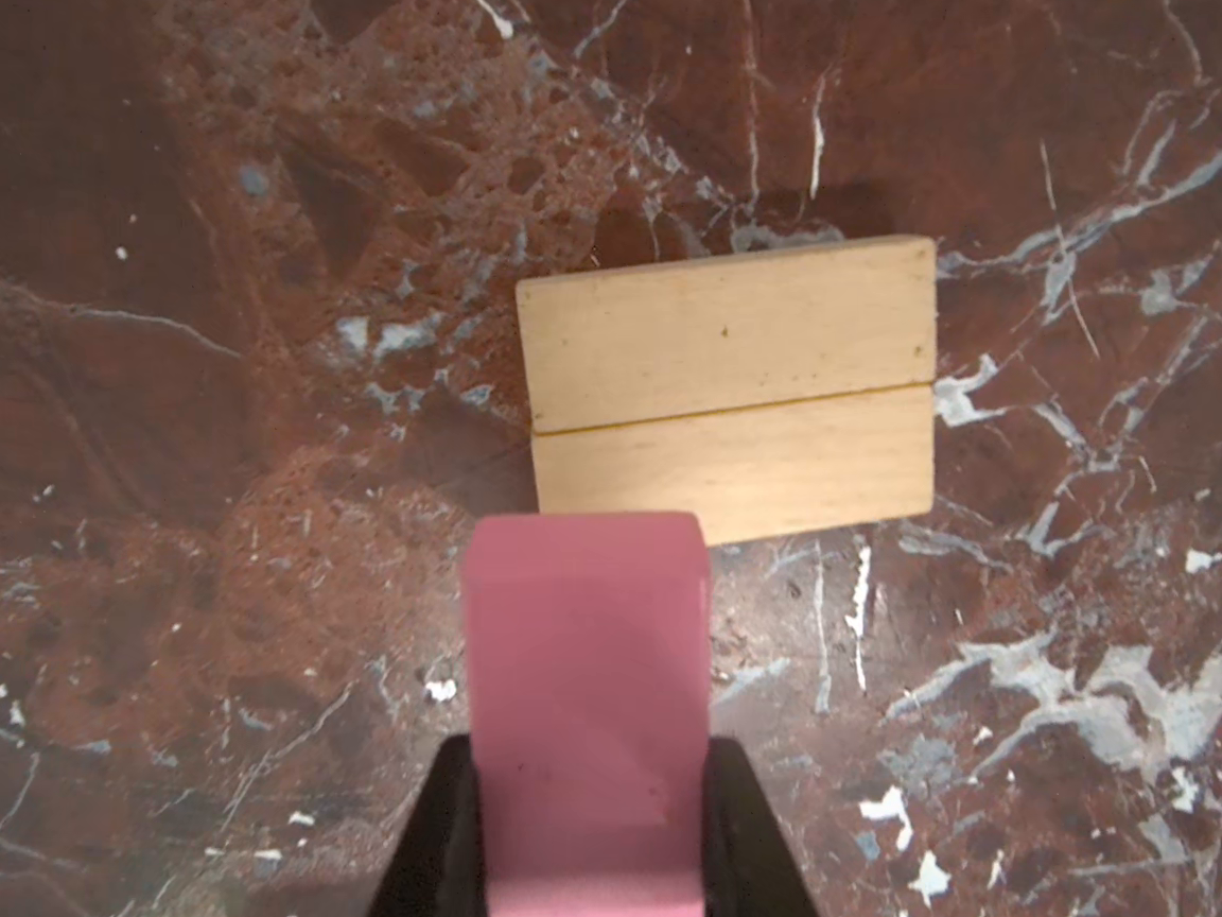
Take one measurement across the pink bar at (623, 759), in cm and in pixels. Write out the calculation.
Physical size ≈ 2.7 cm
Edge pixels: (476, 762), (704, 758)
Size in pixels = √((704 − 476)² + (762 − 758)²) = 228 px
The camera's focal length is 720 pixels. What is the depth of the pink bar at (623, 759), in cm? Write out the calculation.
Distance = focal length × physical size ÷ size in pixels = 720 × 2.7 ÷ 228 = 8.5 cm
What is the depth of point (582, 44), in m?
0.129
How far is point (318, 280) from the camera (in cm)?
13.3
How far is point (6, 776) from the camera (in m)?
0.149
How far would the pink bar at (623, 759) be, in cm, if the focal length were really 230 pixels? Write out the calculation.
Distance = focal length × physical size ÷ size in pixels = 230 × 2.7 ÷ 228 = 2.7 cm
